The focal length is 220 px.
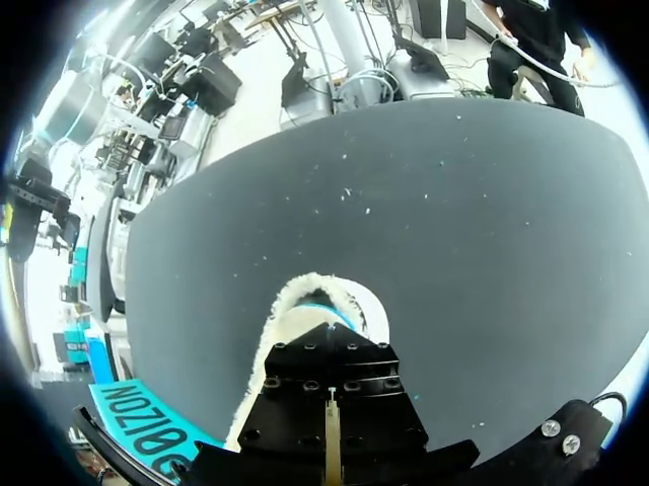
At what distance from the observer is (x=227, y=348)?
0.193 metres

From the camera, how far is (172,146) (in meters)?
1.222

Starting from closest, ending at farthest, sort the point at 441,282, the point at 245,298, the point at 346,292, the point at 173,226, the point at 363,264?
1. the point at 346,292
2. the point at 441,282
3. the point at 363,264
4. the point at 245,298
5. the point at 173,226

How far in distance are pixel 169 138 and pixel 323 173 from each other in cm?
175.2

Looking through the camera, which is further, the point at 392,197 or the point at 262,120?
the point at 262,120

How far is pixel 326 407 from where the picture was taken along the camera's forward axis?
0.186 feet

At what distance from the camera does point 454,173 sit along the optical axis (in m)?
0.148

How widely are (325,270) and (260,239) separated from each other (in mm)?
74

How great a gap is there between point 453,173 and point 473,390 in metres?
0.178

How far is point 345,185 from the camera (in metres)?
0.178

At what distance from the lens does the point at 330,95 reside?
2.563 ft

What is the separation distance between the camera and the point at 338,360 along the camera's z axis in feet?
0.248

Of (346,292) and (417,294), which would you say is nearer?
(346,292)

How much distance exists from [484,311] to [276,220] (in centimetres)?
19.4

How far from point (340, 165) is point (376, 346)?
0.506 feet

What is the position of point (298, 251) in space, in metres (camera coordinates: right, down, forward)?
(-0.027, 0.002, 0.182)

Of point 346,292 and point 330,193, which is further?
point 330,193

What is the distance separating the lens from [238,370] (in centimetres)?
18.4

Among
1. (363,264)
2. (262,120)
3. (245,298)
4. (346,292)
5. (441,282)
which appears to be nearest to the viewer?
(346,292)

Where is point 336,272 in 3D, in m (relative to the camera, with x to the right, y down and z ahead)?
(0.004, 0.019, 0.168)

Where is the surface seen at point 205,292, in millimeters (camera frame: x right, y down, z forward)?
(-145, 50, 215)

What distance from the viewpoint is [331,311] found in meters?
0.111

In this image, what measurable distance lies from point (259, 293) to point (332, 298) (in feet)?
0.333
